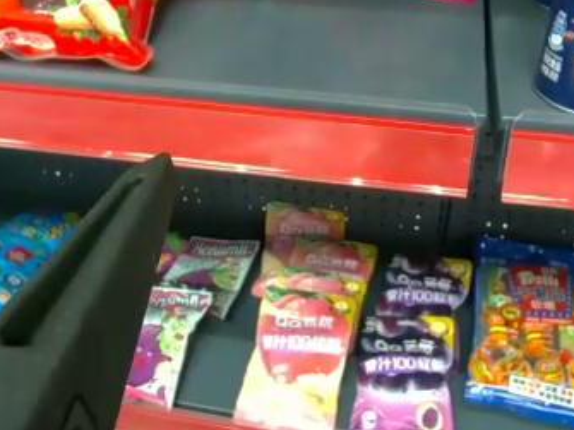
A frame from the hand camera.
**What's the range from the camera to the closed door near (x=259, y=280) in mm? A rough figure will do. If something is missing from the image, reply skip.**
skip

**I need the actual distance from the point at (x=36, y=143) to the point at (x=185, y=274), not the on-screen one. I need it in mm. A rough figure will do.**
394mm

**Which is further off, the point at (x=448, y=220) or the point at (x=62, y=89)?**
the point at (x=448, y=220)

